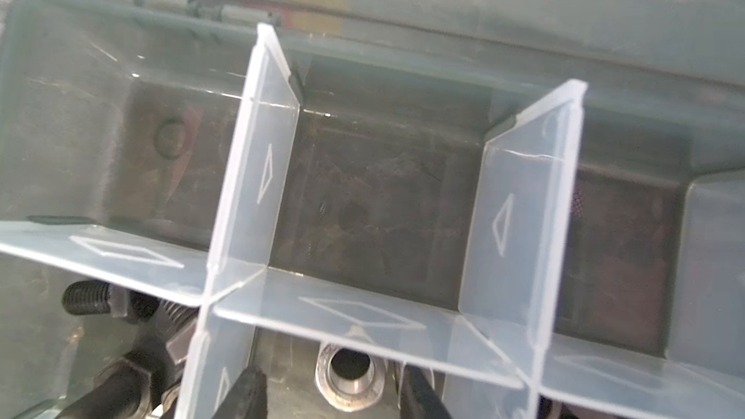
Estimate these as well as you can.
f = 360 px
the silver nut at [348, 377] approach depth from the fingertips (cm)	2.1
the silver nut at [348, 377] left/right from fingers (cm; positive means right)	0.7
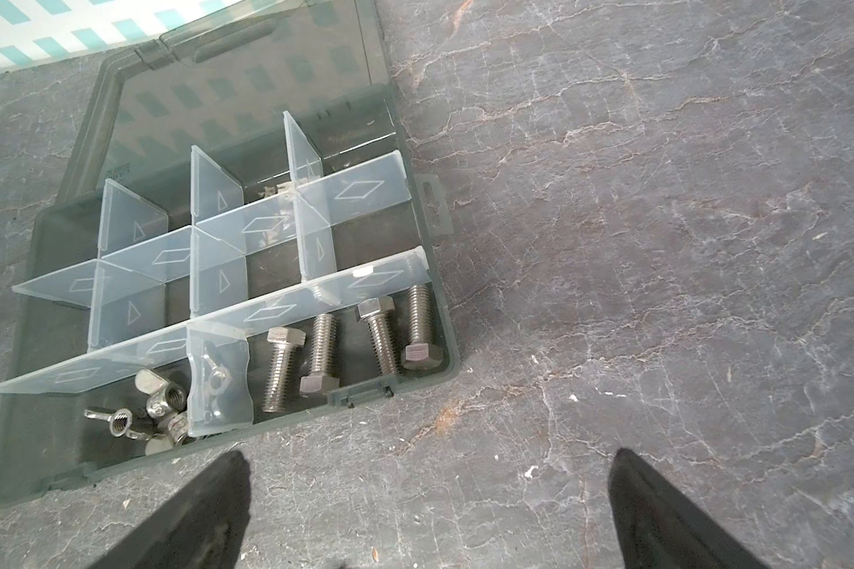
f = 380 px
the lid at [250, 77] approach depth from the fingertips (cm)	34.8
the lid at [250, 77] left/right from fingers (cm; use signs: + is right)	-17.1
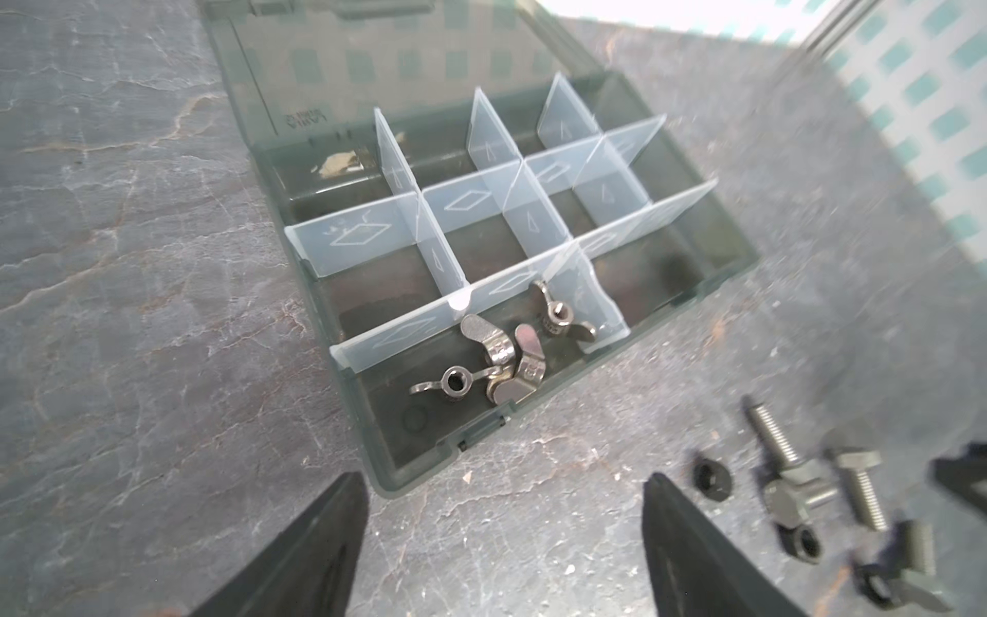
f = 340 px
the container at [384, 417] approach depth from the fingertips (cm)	9.1
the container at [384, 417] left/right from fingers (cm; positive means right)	-6.6
